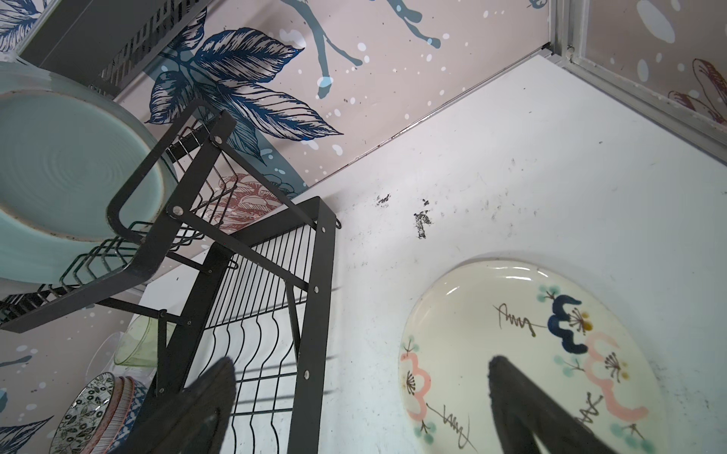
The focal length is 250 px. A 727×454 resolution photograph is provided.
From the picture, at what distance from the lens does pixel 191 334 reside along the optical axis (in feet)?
1.416

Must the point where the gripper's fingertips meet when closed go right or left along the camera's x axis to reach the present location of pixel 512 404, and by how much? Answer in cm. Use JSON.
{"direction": "right", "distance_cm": 4.6}

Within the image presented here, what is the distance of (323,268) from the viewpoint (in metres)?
0.374

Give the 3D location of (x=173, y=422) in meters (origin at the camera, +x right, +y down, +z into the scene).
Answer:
(-0.049, 0.048, 0.066)

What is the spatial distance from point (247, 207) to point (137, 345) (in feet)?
1.109

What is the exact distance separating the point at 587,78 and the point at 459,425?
0.468m

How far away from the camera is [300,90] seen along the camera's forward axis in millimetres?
491

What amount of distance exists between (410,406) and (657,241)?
27.3 centimetres

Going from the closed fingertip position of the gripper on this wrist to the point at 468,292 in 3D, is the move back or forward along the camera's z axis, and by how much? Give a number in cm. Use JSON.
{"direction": "forward", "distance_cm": 18.9}

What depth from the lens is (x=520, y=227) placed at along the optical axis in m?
0.305

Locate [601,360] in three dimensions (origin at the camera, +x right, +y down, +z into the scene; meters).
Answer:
(0.193, 0.104, 0.205)

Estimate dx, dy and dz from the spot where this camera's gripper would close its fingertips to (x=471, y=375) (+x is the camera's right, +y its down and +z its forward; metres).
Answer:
(0.107, 0.088, 0.153)

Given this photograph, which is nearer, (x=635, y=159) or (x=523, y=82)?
(x=635, y=159)

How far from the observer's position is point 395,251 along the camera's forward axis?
37.9 centimetres

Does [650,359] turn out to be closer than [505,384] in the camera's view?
No

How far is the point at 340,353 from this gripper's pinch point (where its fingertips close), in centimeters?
26.9

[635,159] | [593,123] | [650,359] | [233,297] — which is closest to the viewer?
[650,359]

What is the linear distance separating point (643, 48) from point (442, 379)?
0.482m

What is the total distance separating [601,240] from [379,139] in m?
0.419

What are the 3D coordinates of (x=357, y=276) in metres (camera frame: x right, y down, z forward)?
(-0.008, 0.076, 0.389)

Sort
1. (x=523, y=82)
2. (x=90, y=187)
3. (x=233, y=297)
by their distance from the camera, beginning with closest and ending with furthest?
1. (x=90, y=187)
2. (x=523, y=82)
3. (x=233, y=297)

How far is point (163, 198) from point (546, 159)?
471 millimetres

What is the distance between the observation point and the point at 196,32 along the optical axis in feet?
1.353

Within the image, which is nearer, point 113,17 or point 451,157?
point 113,17

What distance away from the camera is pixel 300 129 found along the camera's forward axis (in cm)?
54.1

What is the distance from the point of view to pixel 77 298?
208 millimetres

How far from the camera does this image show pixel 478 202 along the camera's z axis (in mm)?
352
